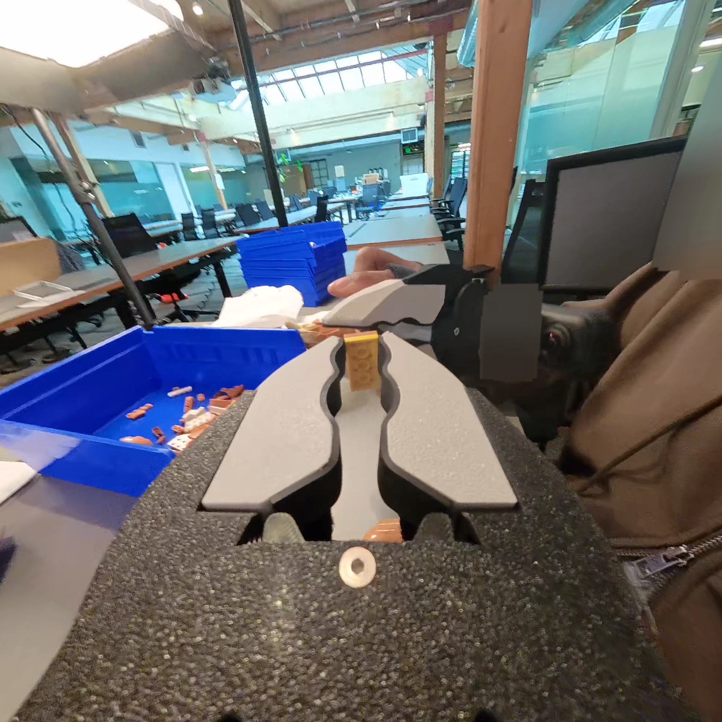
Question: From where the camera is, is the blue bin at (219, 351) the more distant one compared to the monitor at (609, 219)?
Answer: no

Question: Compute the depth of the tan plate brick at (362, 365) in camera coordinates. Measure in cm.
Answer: That's 14.8 centimeters.

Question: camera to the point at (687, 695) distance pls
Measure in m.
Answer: It's about 0.165 meters away.

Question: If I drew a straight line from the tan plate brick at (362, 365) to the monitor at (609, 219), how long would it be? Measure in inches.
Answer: Looks like 32.5 inches.

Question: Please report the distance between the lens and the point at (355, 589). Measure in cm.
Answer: 4.7 centimeters from the camera.

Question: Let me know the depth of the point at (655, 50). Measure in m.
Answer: The depth is 2.190 meters.

